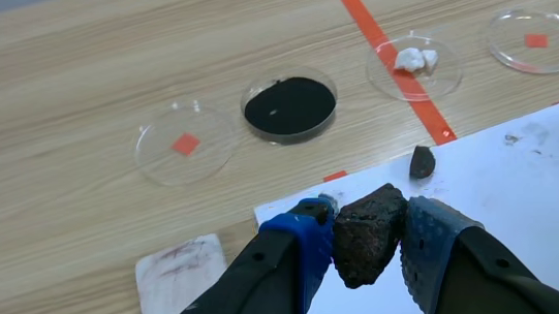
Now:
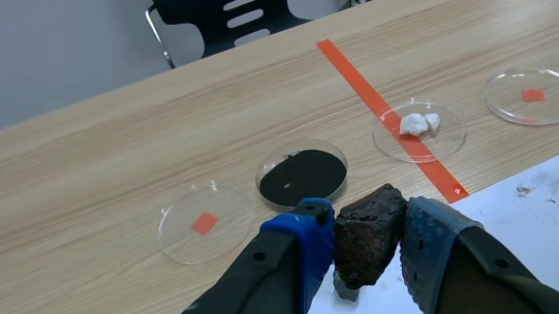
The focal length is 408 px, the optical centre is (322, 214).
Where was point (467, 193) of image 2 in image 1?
[455, 137]
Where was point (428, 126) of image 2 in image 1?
[424, 63]
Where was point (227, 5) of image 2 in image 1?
out of view
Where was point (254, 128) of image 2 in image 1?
[242, 48]
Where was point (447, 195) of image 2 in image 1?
[436, 137]
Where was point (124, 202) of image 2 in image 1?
[100, 116]
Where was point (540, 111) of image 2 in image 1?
[541, 58]
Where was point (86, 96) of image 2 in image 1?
out of view
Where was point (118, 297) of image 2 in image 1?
[93, 213]
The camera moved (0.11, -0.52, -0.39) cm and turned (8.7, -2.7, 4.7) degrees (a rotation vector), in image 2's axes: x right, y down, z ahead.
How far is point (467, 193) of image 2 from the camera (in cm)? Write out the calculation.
In image 1: (455, 137)
Lens distortion: small
Without the rotation = (455, 137) rotated by (-8.7, 2.7, -4.7) degrees = (470, 188)
Disparity in y = 188 - 193 = -5 px, too small to triangulate
Estimated depth ≈ 35.3 cm
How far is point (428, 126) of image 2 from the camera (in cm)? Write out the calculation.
In image 1: (424, 63)
Lens distortion: small
Without the rotation = (424, 63) rotated by (-8.7, 2.7, -4.7) degrees = (430, 121)
Disparity in y = 121 - 126 = -5 px, too small to triangulate
Estimated depth ≈ 40.3 cm
